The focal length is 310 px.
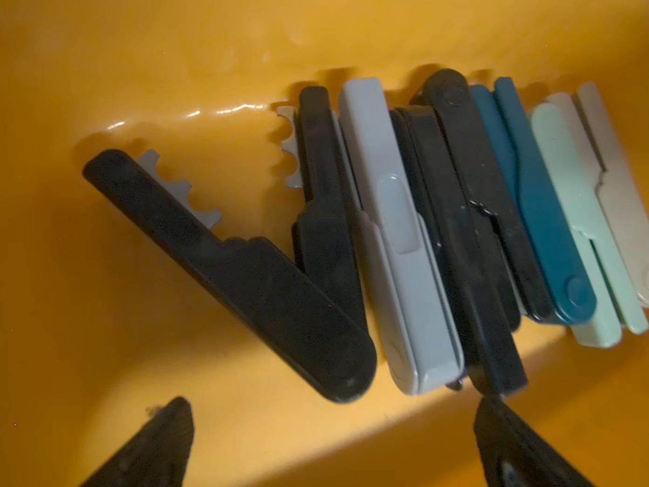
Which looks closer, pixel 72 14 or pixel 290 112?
pixel 72 14

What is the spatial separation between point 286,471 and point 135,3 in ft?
0.620

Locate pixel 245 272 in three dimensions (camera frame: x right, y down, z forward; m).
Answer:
(-0.032, 0.011, 0.130)

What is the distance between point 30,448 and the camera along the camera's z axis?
0.358ft

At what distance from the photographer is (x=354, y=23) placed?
0.473ft

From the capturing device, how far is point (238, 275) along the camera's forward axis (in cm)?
12.9

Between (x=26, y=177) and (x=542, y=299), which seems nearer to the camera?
(x=26, y=177)

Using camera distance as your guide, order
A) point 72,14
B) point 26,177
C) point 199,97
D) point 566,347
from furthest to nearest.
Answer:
point 566,347 → point 199,97 → point 26,177 → point 72,14

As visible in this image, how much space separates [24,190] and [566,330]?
0.296 meters

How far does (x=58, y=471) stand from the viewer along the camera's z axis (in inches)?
4.56

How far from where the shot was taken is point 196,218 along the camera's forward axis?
0.130 meters

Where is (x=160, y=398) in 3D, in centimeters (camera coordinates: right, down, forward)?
(-7.1, 6.3, 14.0)

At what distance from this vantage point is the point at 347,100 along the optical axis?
148 mm

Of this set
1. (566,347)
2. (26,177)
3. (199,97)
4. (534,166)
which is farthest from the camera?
(566,347)

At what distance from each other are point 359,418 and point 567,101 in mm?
227

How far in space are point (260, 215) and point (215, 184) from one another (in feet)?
0.086

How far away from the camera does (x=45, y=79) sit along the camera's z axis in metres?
0.122

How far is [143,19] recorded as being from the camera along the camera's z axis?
116mm

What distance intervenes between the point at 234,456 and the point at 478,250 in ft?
0.473

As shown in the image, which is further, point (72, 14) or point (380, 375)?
point (380, 375)

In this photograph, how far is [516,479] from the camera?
80 mm

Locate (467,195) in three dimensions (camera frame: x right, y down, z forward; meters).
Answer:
(0.075, -0.024, 0.162)

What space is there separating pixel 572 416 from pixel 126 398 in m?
0.240
